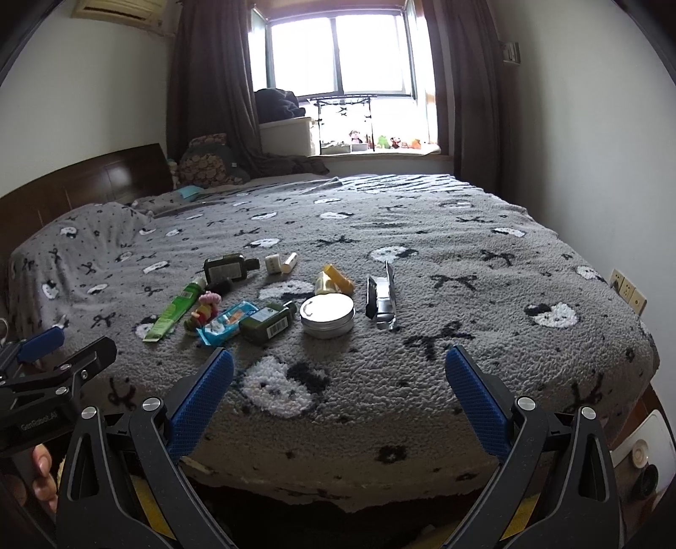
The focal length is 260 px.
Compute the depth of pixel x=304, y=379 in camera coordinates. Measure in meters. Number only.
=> 0.258
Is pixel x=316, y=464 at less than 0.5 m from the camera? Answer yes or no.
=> yes
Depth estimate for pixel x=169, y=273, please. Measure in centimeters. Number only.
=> 53.3
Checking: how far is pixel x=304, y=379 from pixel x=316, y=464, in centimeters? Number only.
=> 9.5
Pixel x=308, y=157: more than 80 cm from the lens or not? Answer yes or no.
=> yes
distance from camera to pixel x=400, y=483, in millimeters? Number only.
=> 218
